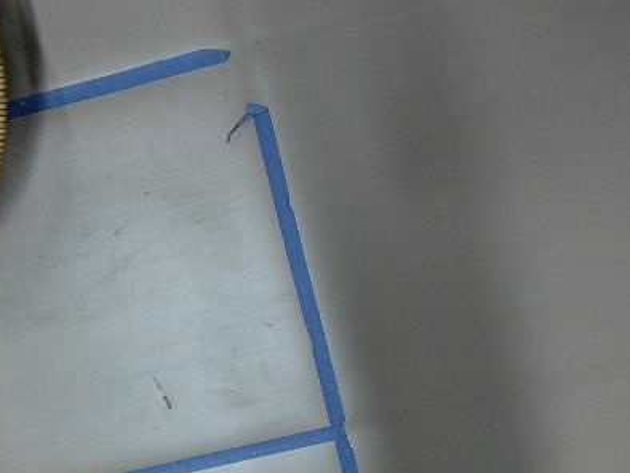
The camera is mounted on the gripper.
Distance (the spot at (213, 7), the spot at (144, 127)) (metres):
0.076
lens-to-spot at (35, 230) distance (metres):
0.439
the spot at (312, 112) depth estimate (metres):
0.425
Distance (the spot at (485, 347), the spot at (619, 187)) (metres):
0.120
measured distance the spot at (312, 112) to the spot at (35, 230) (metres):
0.176
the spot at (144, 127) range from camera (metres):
0.428
